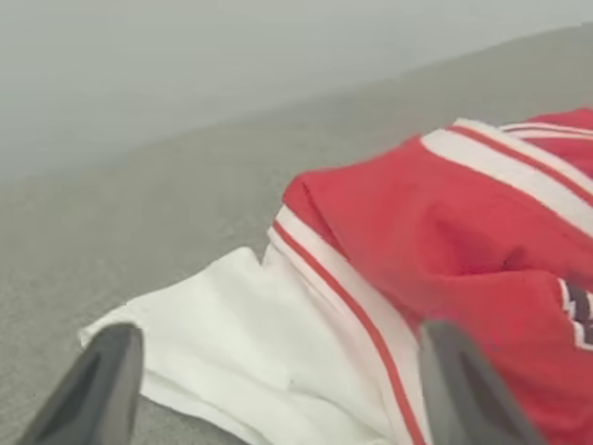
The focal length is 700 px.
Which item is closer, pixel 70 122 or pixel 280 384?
pixel 280 384

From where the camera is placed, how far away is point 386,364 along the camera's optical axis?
0.23 metres

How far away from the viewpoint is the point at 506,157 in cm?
22.6

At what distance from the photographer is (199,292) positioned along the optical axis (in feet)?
0.90

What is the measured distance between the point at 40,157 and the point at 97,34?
108 millimetres

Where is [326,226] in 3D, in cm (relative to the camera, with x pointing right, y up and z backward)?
(1.2, -0.2, -27.3)

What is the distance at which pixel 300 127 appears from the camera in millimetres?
422

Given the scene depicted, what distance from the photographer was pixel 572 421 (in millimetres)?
198

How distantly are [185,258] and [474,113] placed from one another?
0.22 meters

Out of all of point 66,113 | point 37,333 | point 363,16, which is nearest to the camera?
point 37,333

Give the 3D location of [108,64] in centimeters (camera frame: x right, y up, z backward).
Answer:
(-14.9, 12.4, -57.0)

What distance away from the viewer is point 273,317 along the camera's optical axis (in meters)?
0.26

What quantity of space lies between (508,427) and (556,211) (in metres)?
0.15

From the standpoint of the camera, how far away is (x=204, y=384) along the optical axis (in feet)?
0.78

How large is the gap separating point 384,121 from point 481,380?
1.148 ft

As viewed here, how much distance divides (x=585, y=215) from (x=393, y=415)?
87 millimetres

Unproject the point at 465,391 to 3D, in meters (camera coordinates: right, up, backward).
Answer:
(0.021, -0.021, -0.085)

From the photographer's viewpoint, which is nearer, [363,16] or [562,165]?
[562,165]

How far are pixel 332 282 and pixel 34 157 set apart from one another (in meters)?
0.39

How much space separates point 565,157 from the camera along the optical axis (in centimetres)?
23.1

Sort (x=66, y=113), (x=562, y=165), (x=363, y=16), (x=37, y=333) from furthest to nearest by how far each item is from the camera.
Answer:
(x=363, y=16), (x=66, y=113), (x=37, y=333), (x=562, y=165)

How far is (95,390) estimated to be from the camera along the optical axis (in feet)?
0.29
